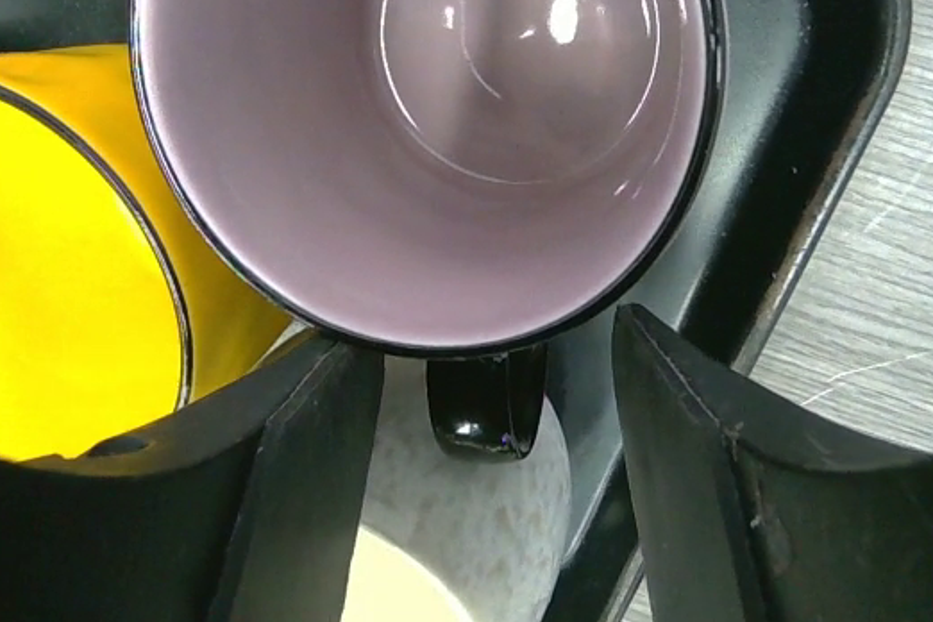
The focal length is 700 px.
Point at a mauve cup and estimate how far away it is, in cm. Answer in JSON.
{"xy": [428, 18], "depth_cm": 14.4}
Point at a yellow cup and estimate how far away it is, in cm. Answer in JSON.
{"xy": [97, 315], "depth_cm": 13.0}
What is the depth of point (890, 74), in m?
0.142
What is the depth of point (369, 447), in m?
0.131
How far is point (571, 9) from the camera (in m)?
0.142
